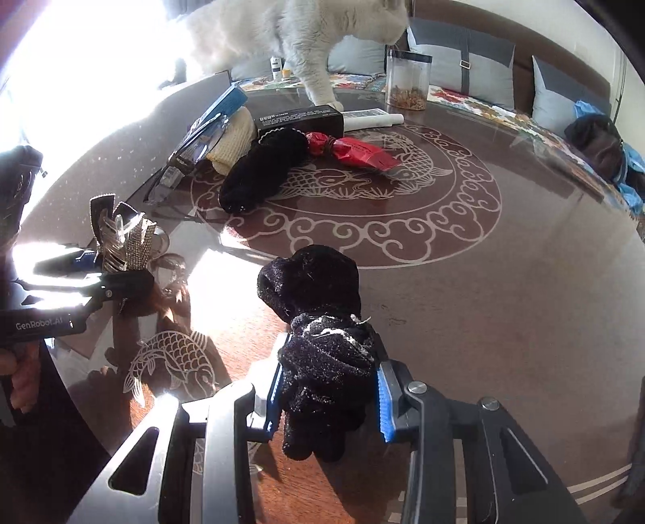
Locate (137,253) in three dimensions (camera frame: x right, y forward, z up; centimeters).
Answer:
(-13.3, 13.7, 1.7)

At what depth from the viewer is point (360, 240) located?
7.00 inches

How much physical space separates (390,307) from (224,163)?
8.07 inches

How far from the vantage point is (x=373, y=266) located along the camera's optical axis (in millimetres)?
164

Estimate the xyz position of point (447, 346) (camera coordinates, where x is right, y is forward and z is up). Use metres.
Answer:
(0.071, 0.129, -0.040)

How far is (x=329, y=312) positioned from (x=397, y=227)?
10.3 cm

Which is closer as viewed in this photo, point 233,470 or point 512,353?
point 233,470

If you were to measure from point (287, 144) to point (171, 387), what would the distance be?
8.67 inches

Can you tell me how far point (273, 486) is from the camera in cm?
9.0

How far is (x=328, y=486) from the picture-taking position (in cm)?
9.0

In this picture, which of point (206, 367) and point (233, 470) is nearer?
point (233, 470)

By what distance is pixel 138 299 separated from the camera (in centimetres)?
15.7

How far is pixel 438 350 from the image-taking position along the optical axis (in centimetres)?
12.8

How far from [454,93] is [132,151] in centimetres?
120.0

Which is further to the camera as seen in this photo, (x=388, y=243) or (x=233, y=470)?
(x=388, y=243)

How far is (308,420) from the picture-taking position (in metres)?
0.089

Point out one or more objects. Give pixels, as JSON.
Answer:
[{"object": "dark bag", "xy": [596, 145]}, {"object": "clear jar", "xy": [407, 79]}, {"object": "white cat", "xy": [298, 36]}]

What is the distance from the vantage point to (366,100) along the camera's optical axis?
398mm
